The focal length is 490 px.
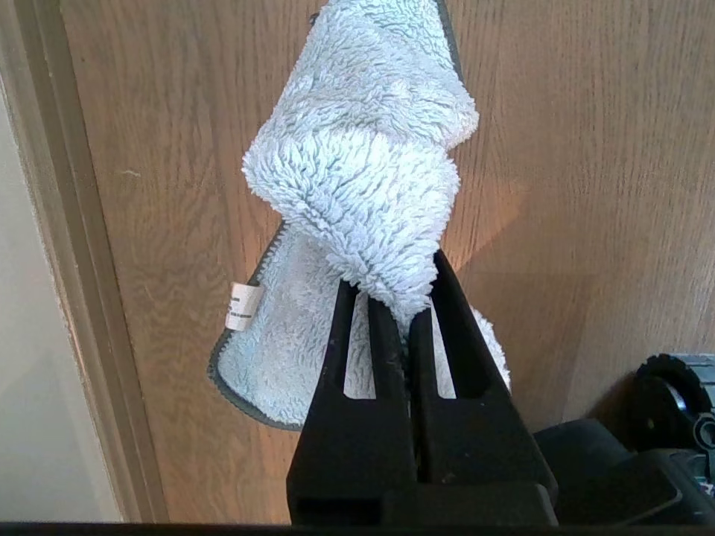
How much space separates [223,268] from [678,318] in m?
0.492

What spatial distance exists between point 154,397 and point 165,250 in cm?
19.3

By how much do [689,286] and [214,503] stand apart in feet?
2.067

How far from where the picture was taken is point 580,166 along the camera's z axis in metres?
0.464

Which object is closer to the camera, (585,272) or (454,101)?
(454,101)

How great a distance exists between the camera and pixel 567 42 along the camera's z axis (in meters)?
0.421

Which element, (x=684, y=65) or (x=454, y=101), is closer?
(x=454, y=101)

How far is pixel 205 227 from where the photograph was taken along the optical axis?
0.486 metres

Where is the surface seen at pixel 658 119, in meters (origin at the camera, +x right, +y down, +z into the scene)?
(0.274, -0.135, 0.446)

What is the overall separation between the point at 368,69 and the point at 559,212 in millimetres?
402

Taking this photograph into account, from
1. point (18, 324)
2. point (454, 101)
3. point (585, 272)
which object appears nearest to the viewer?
point (454, 101)

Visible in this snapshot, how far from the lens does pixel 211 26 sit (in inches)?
16.29

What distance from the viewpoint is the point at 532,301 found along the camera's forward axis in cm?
52.2

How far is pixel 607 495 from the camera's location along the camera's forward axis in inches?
14.59

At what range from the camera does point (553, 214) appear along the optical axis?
484mm

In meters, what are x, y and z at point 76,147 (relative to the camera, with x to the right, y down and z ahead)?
(-0.252, -0.108, 0.432)

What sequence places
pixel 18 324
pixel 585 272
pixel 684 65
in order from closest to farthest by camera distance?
pixel 18 324 < pixel 684 65 < pixel 585 272

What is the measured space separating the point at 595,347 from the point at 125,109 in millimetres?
540

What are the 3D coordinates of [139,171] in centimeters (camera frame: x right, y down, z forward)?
(-20.9, -9.2, 46.2)

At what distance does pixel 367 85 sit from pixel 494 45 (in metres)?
0.349

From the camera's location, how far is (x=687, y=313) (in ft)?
1.724

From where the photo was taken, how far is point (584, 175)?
467 mm

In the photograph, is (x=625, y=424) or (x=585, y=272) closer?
(x=585, y=272)
